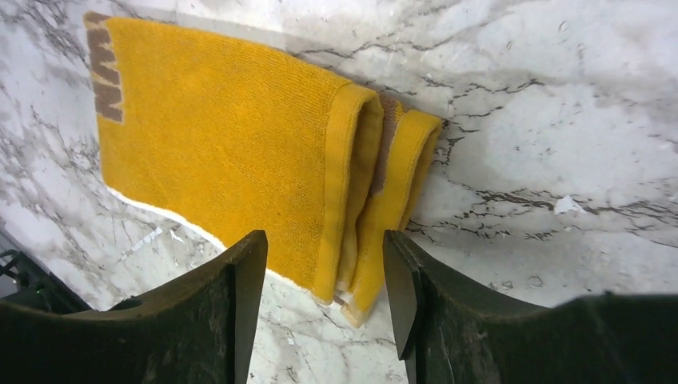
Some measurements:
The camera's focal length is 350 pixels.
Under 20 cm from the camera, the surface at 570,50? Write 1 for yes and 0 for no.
1
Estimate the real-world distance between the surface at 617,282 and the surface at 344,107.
roughly 13.3 cm
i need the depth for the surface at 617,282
roughly 13.9 cm
